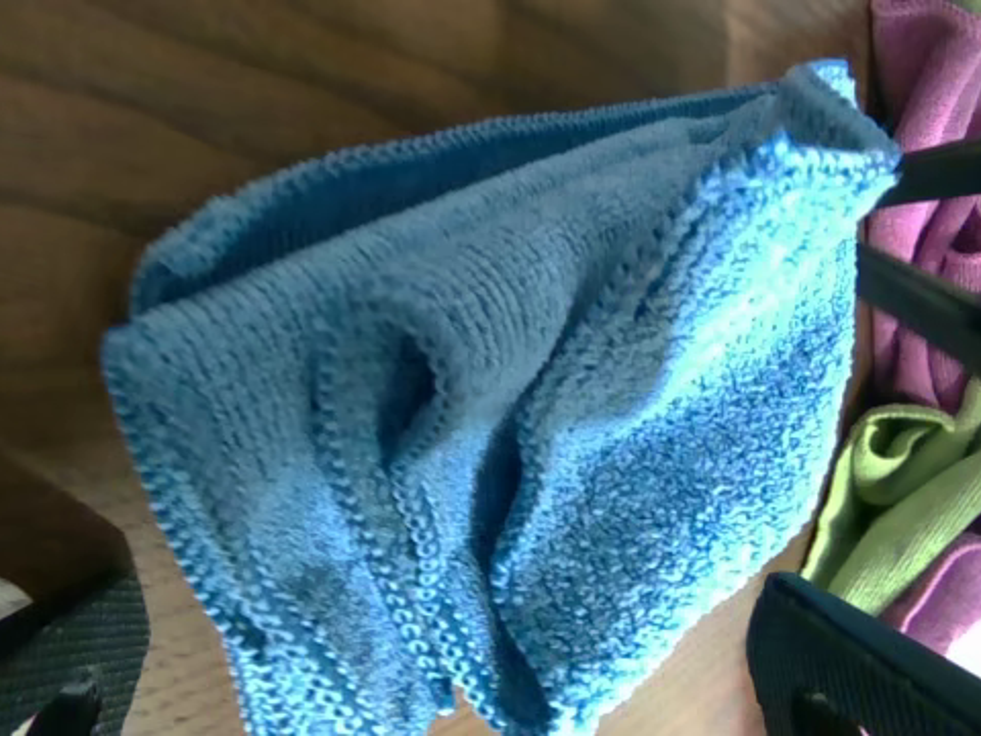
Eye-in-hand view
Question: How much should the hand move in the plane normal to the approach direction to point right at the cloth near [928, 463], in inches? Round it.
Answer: 10 in right and 5 in down

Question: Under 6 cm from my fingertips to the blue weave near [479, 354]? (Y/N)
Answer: Y

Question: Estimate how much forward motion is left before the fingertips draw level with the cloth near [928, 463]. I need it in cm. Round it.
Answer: 20 cm

